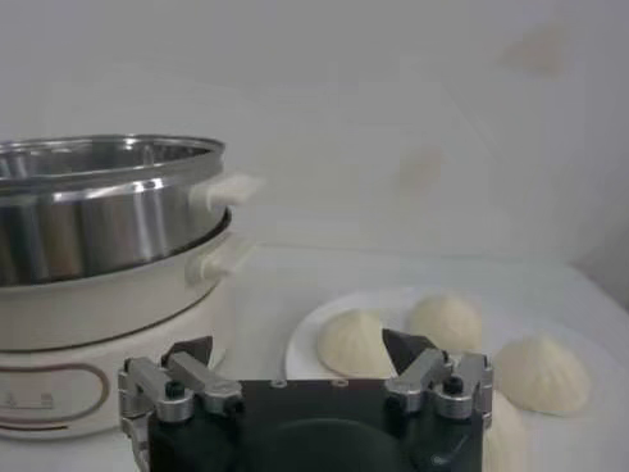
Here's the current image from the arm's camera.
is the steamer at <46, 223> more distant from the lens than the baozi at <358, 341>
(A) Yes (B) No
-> (B) No
